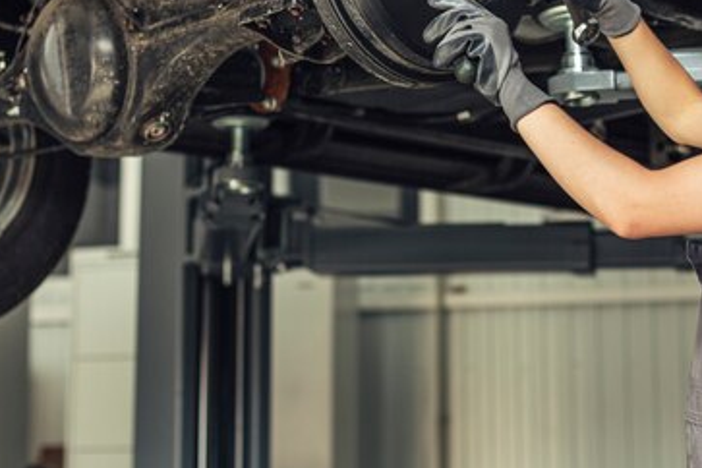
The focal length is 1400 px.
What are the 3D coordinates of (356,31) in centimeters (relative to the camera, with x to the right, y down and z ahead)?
(1, -21, 144)

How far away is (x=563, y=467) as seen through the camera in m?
6.59

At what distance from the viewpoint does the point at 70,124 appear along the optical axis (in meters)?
1.86

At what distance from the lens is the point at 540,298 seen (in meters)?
6.63

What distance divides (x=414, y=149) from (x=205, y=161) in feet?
1.91

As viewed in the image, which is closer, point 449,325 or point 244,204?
point 244,204

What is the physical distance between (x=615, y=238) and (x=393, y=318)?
3711mm

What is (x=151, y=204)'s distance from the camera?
4.06 meters

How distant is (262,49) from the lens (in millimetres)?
2030

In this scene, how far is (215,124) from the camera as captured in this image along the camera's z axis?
8.30 feet

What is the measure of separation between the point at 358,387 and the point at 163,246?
2967 millimetres

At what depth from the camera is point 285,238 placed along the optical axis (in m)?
3.39

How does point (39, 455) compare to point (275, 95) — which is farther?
point (39, 455)

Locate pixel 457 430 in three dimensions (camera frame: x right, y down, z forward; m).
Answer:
(0.52, 0.96, 6.87)

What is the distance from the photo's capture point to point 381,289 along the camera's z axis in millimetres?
6918

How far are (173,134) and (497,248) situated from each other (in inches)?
63.3

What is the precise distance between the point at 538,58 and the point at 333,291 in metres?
4.31

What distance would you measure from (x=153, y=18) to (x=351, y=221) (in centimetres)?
252

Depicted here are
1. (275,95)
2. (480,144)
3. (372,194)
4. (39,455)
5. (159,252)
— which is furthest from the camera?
(39,455)

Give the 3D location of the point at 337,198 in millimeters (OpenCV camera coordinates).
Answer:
(-58, -154, 6014)

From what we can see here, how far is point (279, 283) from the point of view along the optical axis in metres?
6.34

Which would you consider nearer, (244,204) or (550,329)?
(244,204)

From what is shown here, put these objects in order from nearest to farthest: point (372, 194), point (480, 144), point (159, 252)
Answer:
point (480, 144) → point (159, 252) → point (372, 194)
